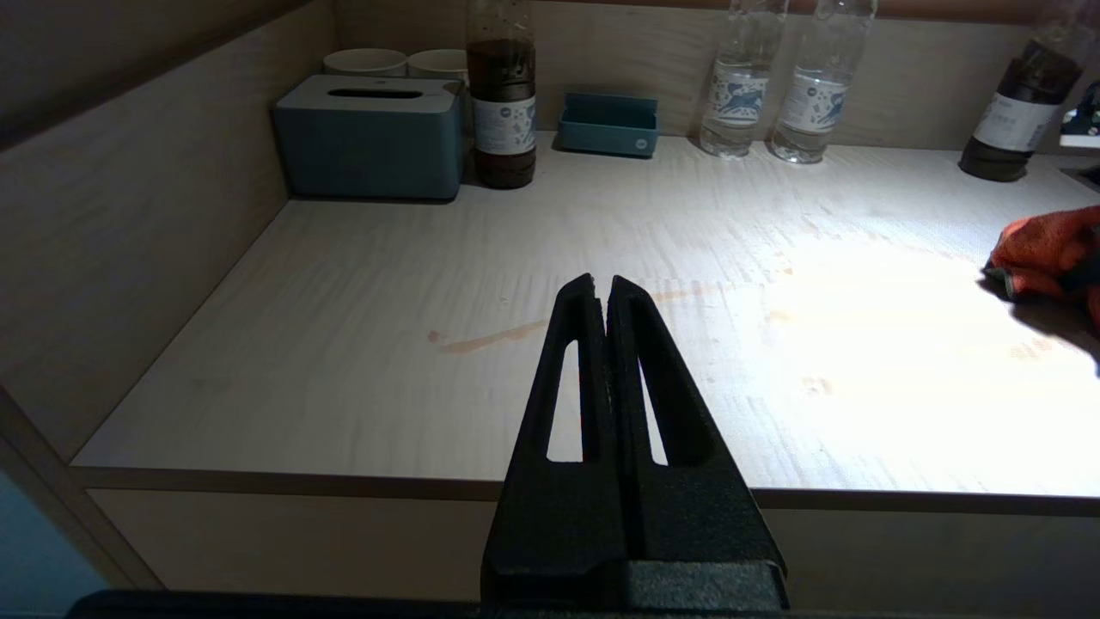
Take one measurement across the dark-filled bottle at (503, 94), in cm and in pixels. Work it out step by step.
True size ≈ 5.9 cm
Edges: (470, 94), (534, 94)
Apparent size = 534 - 470 = 64 px
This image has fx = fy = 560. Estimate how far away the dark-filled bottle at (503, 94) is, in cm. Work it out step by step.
Distance = focal length * true size / apparent size = 560 * 5.9 / 64 = 51.6 cm
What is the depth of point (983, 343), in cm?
40.2
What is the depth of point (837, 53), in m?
0.58
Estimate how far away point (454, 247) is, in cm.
46.8
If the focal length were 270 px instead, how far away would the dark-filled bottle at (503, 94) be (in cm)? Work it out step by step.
Distance = focal length * true size / apparent size = 270 * 5.9 / 64 = 24.9 cm
